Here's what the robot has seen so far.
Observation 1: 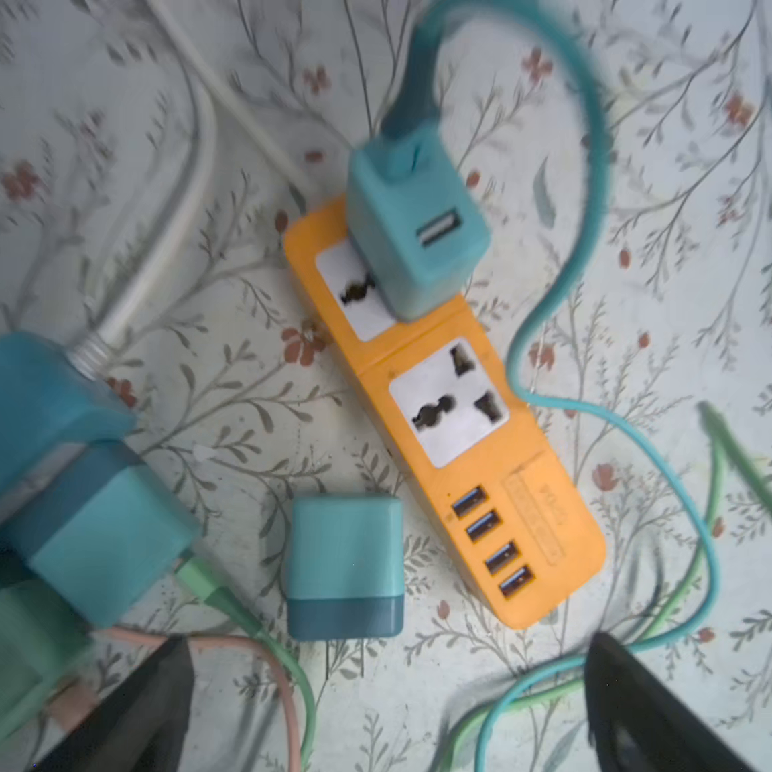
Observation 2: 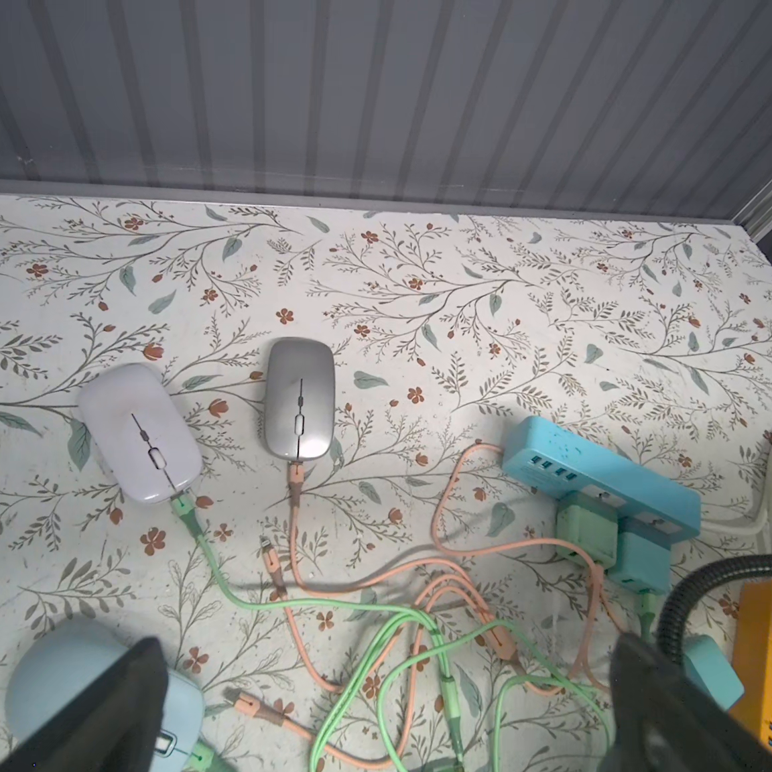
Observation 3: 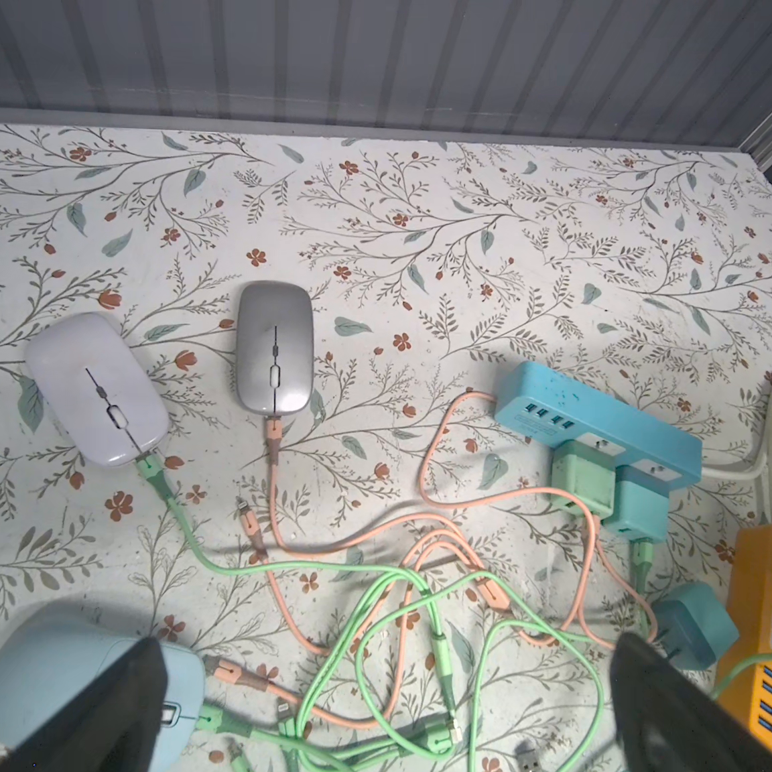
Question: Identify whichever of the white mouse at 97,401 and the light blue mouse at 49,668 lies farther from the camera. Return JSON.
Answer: {"result": "white mouse"}

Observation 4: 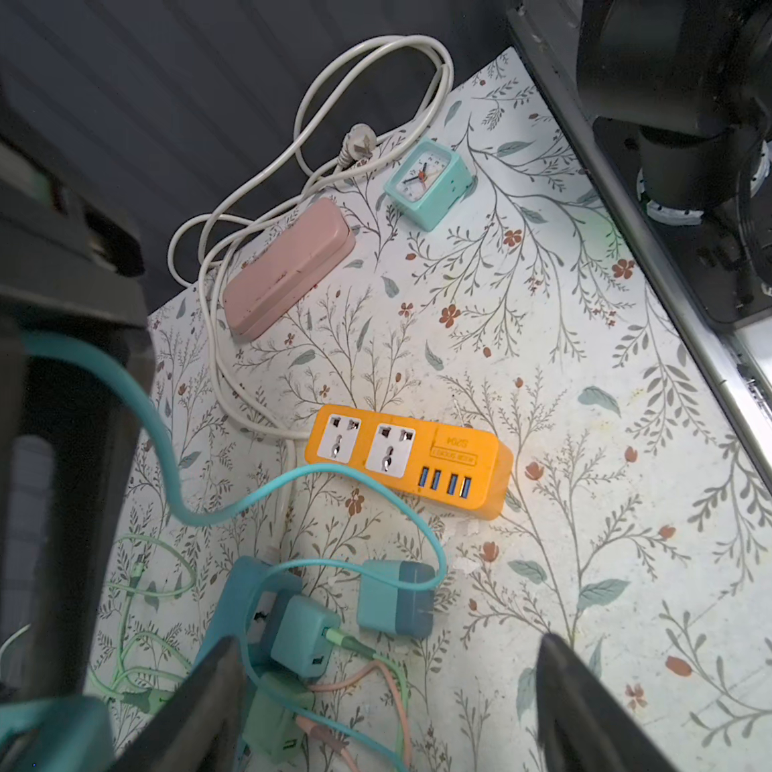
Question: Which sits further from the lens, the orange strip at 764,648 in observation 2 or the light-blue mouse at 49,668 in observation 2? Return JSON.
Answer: {"result": "orange strip"}

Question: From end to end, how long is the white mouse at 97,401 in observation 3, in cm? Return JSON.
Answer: {"result_cm": 10.8}

